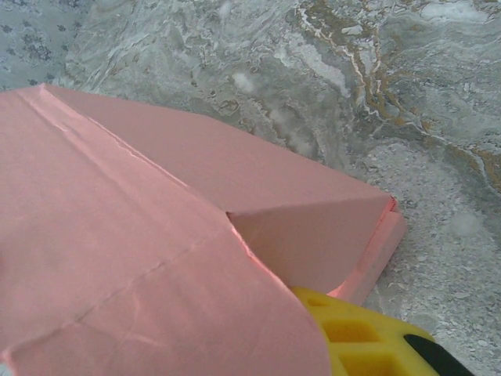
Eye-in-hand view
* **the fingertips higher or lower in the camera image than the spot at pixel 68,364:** Higher.
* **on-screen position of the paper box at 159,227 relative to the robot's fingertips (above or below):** Above.
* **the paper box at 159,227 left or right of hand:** Left.
